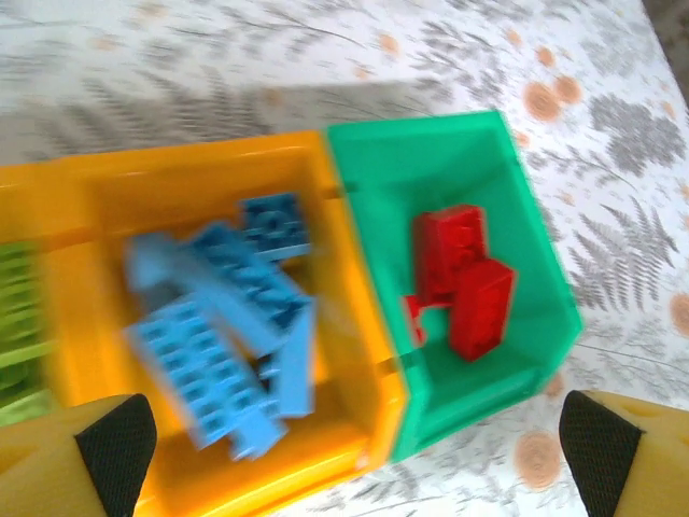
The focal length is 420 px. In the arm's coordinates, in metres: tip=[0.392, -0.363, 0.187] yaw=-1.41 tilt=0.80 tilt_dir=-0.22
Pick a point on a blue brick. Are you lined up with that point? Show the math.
Blue brick: pixel (262, 304)
Where the gripper would land, going straight down: (268, 395)
Error right in the image ~ -0.005 m
Error up in the image ~ 0.043 m
Image right, in the arm's axes = (cos(yaw), sin(yaw)) = (cos(-1.41), sin(-1.41)) = (0.160, -0.987)
Image up, in the arm's axes = (-sin(yaw), cos(yaw)) = (0.987, 0.160)
Move = error right * image right + error up * image up = -0.005 * (0.160, -0.987) + 0.043 * (0.987, 0.160) = (0.042, 0.012) m
Goal = tip + move = (0.392, -0.363) + (0.042, 0.012) = (0.434, -0.351) m
Length of the move = sqrt(0.042**2 + 0.012**2) = 0.044 m
Lined up (within 0.02 m)? 0.044 >= 0.02, so no
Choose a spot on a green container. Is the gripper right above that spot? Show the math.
Green container: pixel (405, 169)
Where the gripper would land, going straight down: (268, 395)
Error right in the image ~ 0.088 m
Error up in the image ~ 0.141 m
Image right, in the arm's axes = (cos(yaw), sin(yaw)) = (cos(-1.41), sin(-1.41)) = (0.160, -0.987)
Image up, in the arm's axes = (-sin(yaw), cos(yaw)) = (0.987, 0.160)
Move = error right * image right + error up * image up = 0.088 * (0.160, -0.987) + 0.141 * (0.987, 0.160) = (0.153, -0.064) m
Goal = tip + move = (0.392, -0.363) + (0.153, -0.064) = (0.545, -0.427) m
Length of the move = sqrt(0.153**2 + (-0.064)**2) = 0.166 m
Lined up (within 0.02 m)? 0.166 >= 0.02, so no
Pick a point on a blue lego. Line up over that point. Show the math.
Blue lego: pixel (273, 223)
Where the gripper would land, going straight down: (268, 395)
Error right in the image ~ 0.000 m
Error up in the image ~ 0.089 m
Image right, in the arm's axes = (cos(yaw), sin(yaw)) = (cos(-1.41), sin(-1.41)) = (0.160, -0.987)
Image up, in the arm's axes = (-sin(yaw), cos(yaw)) = (0.987, 0.160)
Move = error right * image right + error up * image up = 0.000 * (0.160, -0.987) + 0.089 * (0.987, 0.160) = (0.088, 0.014) m
Goal = tip + move = (0.392, -0.363) + (0.088, 0.014) = (0.480, -0.349) m
Length of the move = sqrt(0.088**2 + 0.014**2) = 0.089 m
Lined up before moving (within 0.02 m)? 0.089 >= 0.02, so no
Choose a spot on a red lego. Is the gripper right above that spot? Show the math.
Red lego: pixel (479, 311)
Where the gripper would land, going straight down: (268, 395)
Error right in the image ~ 0.127 m
Error up in the image ~ 0.046 m
Image right, in the arm's axes = (cos(yaw), sin(yaw)) = (cos(-1.41), sin(-1.41)) = (0.160, -0.987)
Image up, in the arm's axes = (-sin(yaw), cos(yaw)) = (0.987, 0.160)
Move = error right * image right + error up * image up = 0.127 * (0.160, -0.987) + 0.046 * (0.987, 0.160) = (0.066, -0.118) m
Goal = tip + move = (0.392, -0.363) + (0.066, -0.118) = (0.458, -0.481) m
Length of the move = sqrt(0.066**2 + (-0.118)**2) = 0.135 m
Lined up (within 0.02 m)? 0.135 >= 0.02, so no
